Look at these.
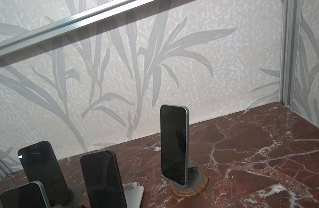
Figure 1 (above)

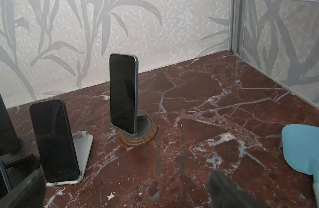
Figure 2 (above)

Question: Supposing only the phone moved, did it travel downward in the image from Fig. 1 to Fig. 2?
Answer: No.

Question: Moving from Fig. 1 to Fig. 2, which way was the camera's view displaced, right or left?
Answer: Right.

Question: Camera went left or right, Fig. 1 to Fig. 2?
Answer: Right.

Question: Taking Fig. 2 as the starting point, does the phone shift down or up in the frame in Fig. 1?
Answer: Down.

